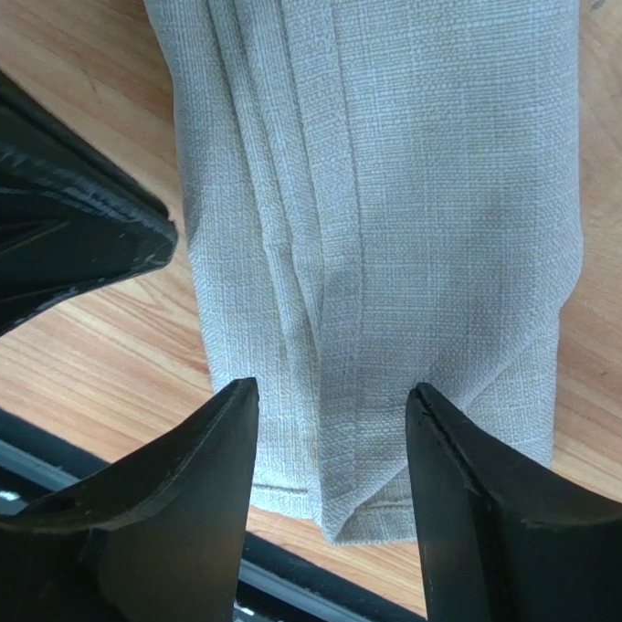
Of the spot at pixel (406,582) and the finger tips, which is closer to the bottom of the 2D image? the spot at pixel (406,582)
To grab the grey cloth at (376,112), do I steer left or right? right
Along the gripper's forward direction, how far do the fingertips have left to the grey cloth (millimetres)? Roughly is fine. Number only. 46
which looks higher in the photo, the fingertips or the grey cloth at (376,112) the grey cloth at (376,112)
